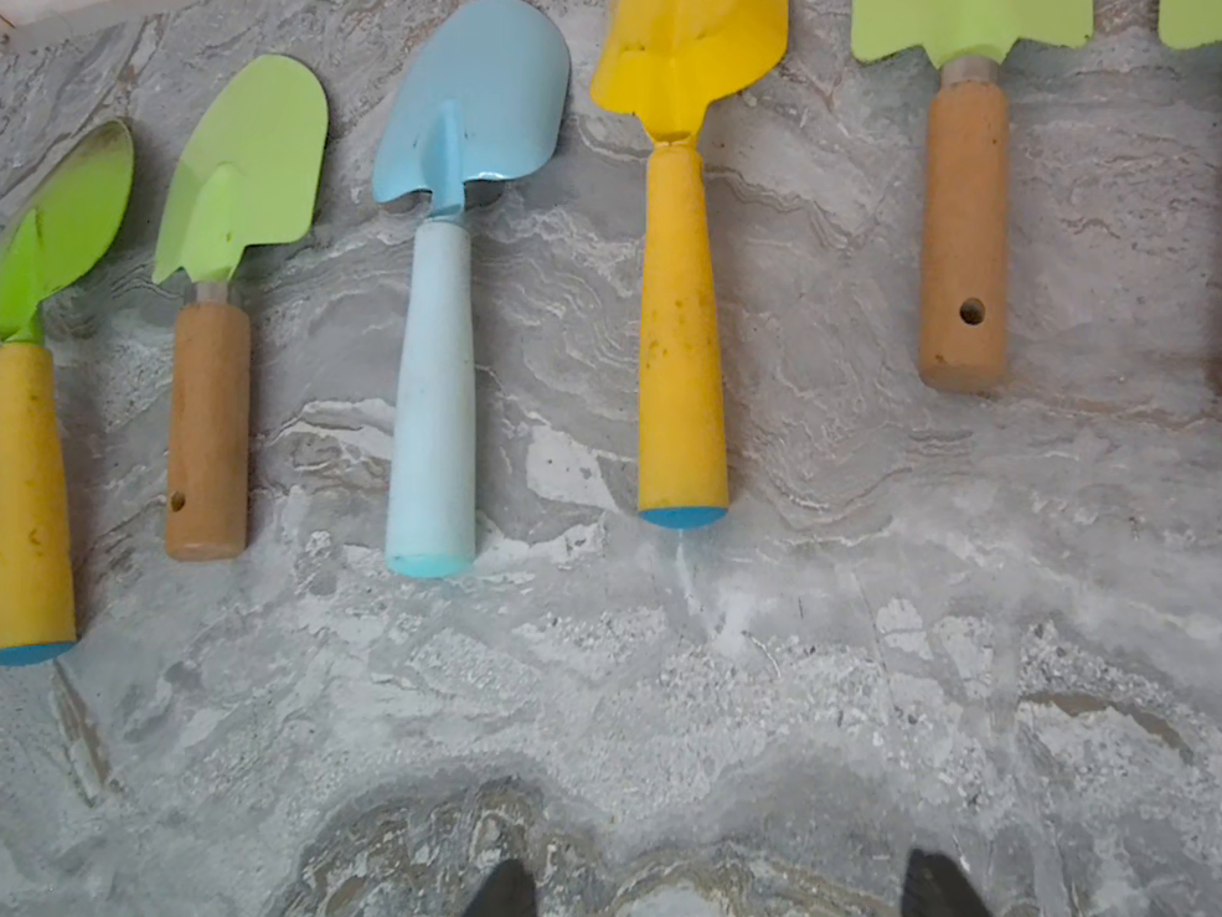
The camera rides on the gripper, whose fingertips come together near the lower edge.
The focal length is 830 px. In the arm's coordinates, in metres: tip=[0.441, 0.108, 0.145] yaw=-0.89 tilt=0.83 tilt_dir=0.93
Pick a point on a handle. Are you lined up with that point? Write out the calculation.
Handle: pixel (21, 521)
Spot straight below the gripper: (862, 815)
Error right in the picture ≈ -0.270 m
Error up in the picture ≈ 0.078 m
Picture right, in the arm's axes = (cos(yaw), sin(yaw)) = (cos(-0.89), sin(-0.89)) = (0.629, -0.777)
Picture up, in the arm's axes = (-sin(yaw), cos(yaw)) = (0.777, 0.629)
Move = error right * picture right + error up * picture up = -0.270 * (0.629, -0.777) + 0.078 * (0.777, 0.629) = (-0.109, 0.259) m
New position = tip + move = (0.441, 0.108) + (-0.109, 0.259) = (0.332, 0.367) m
Distance to move = sqrt((-0.109)^2 + 0.259^2) = 0.281 m
Lined up (within 0.02 m)? 0.281 >= 0.02, so no
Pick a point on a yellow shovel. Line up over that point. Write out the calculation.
Yellow shovel: pixel (699, 4)
Spot straight below the gripper: (862, 815)
Error right in the picture ≈ -0.037 m
Error up in the picture ≈ 0.219 m
Picture right, in the arm's axes = (cos(yaw), sin(yaw)) = (cos(-0.89), sin(-0.89)) = (0.629, -0.777)
Picture up, in the arm's axes = (-sin(yaw), cos(yaw)) = (0.777, 0.629)
Move = error right * picture right + error up * picture up = -0.037 * (0.629, -0.777) + 0.219 * (0.777, 0.629) = (0.147, 0.167) m
New position = tip + move = (0.441, 0.108) + (0.147, 0.167) = (0.588, 0.275) m
Distance to move = sqrt(0.147^2 + 0.167^2) = 0.222 m
Lined up already (within 0.02 m)? 0.222 >= 0.02, so no
